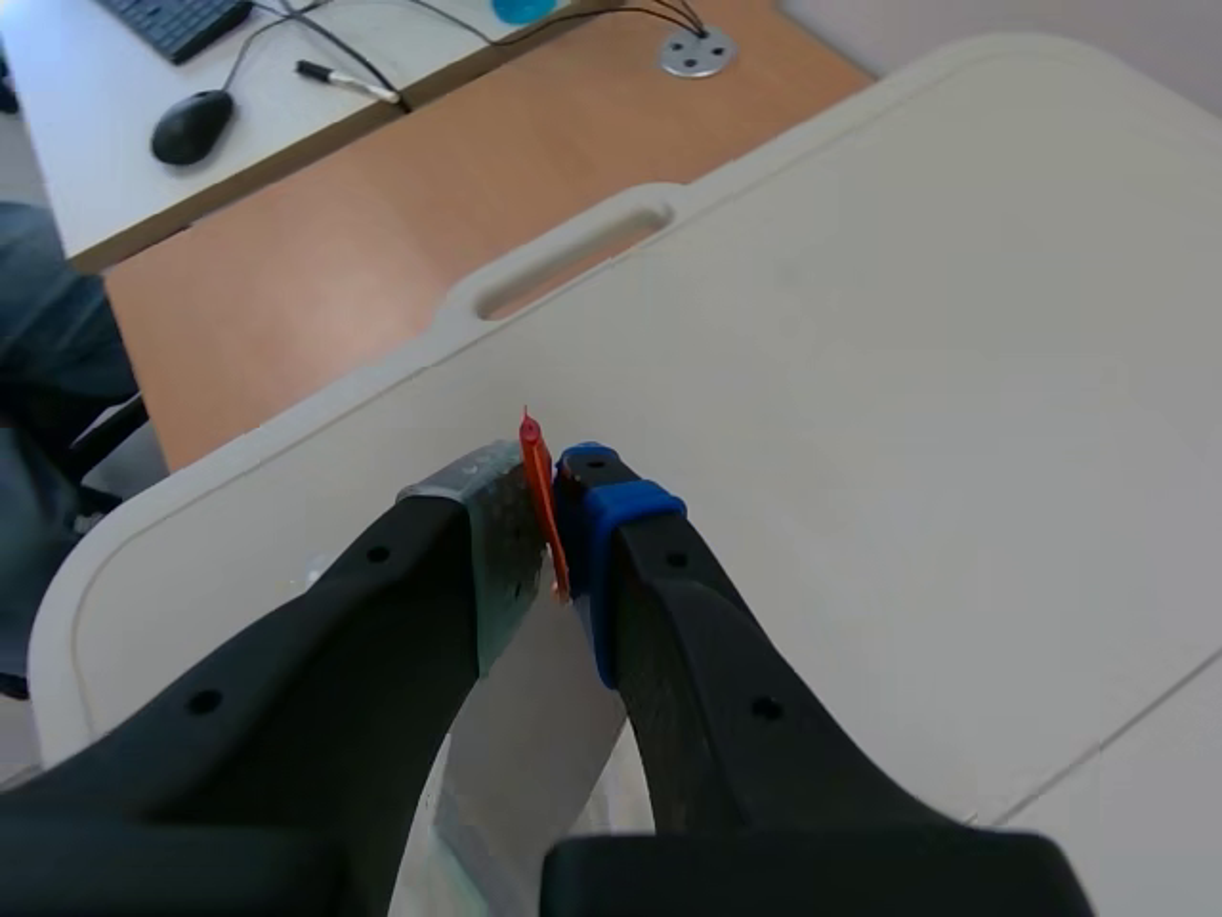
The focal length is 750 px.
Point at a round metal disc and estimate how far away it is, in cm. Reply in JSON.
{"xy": [688, 50], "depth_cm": 73.2}
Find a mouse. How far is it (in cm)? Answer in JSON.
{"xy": [188, 128], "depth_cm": 73.7}
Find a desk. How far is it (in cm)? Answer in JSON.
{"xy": [86, 161], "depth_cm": 77.2}
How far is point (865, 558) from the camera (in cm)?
26.0
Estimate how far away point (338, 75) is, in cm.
76.7
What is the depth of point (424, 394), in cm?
31.0
